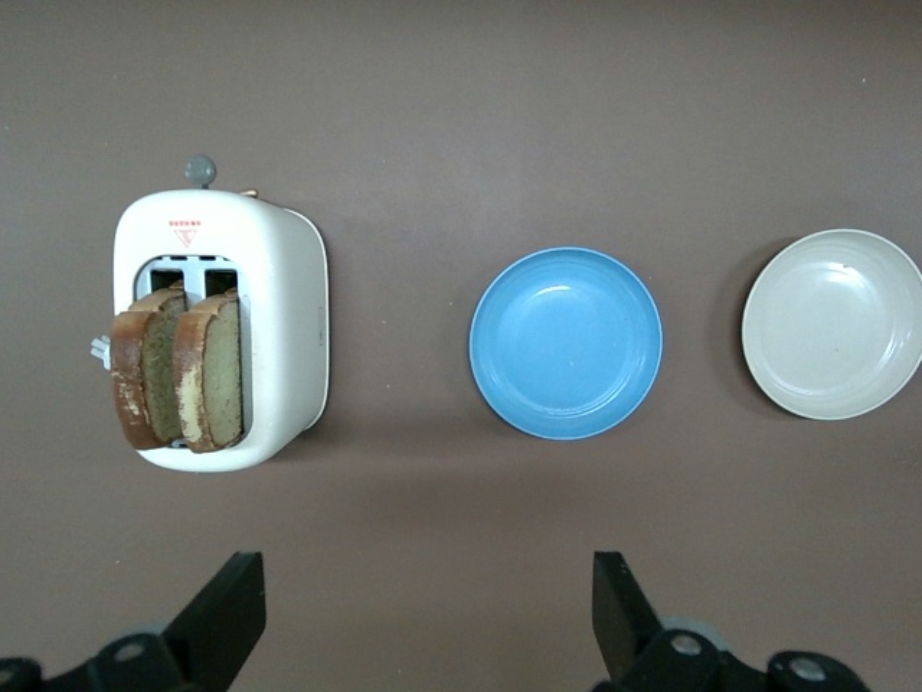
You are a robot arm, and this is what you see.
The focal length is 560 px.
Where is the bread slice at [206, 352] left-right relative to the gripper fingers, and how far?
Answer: left 16.2 centimeters
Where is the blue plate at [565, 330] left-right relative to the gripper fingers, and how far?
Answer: right 11.5 centimeters
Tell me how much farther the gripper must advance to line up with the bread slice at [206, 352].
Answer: 20.9 centimeters
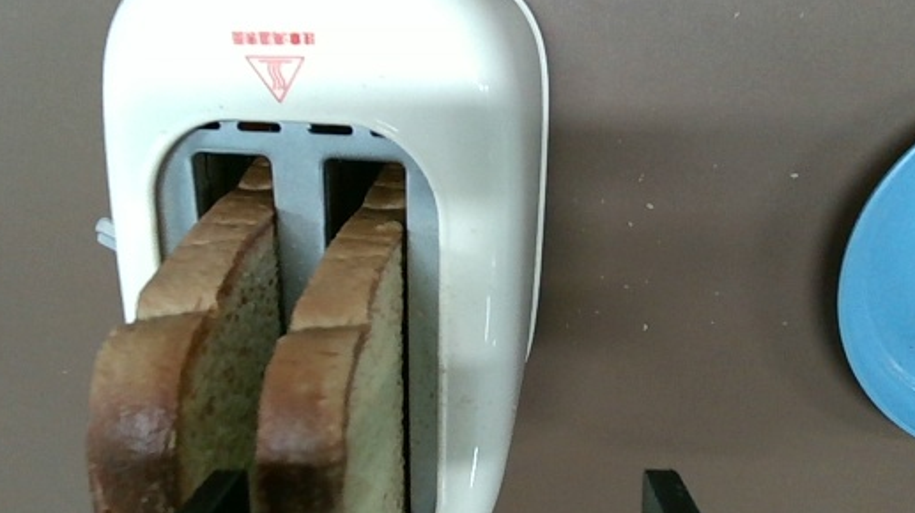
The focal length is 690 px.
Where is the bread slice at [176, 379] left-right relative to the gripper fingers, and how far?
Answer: left 6.1 centimeters
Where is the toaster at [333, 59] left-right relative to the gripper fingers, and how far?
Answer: left 3.4 centimeters
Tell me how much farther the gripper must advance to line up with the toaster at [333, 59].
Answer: 3.6 centimeters
